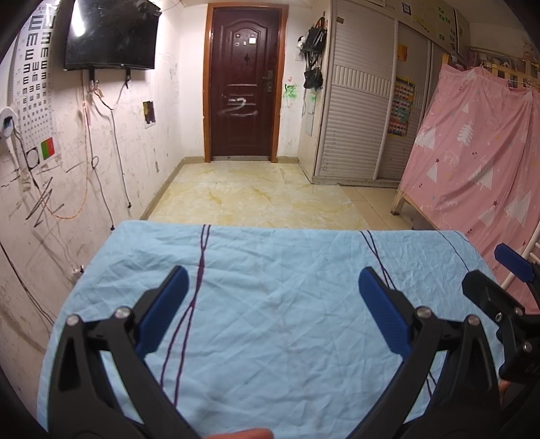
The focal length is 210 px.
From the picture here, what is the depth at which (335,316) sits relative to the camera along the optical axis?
6.37 inches

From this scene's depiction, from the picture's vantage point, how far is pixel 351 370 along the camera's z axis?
0.385 feet

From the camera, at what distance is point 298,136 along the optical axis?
244.4 centimetres

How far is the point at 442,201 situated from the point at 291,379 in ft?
5.325

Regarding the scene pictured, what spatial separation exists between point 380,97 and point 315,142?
854 mm

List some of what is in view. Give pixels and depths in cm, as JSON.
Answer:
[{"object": "blue sheet", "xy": [287, 270], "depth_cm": 20.4}]

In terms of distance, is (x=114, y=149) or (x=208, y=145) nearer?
(x=114, y=149)

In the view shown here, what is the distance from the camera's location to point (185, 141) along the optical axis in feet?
7.518

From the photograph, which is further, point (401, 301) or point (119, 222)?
point (119, 222)

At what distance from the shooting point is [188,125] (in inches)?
86.10

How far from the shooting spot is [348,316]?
0.528 ft

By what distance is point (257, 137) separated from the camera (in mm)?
2427

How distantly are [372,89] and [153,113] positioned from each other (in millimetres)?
2023

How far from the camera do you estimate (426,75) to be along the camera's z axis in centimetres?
150.7

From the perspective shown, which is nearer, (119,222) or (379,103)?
(119,222)

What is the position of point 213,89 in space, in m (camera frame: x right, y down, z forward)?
(-0.683, -1.427, 2.028)

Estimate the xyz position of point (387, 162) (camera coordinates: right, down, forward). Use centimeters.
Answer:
(133.7, -59.0, 212.0)

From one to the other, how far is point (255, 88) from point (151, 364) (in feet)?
8.279
